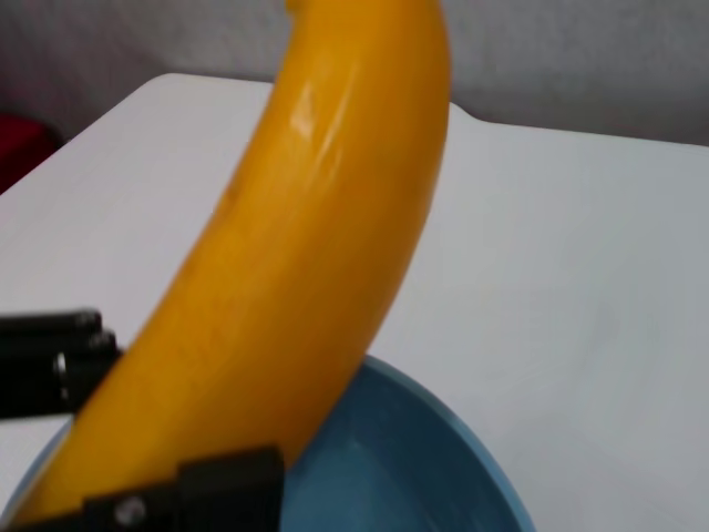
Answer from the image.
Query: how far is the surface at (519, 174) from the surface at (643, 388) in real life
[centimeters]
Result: about 18.9 cm
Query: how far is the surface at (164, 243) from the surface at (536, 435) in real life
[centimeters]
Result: about 31.4 cm
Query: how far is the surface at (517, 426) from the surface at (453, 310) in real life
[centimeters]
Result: about 8.6 cm
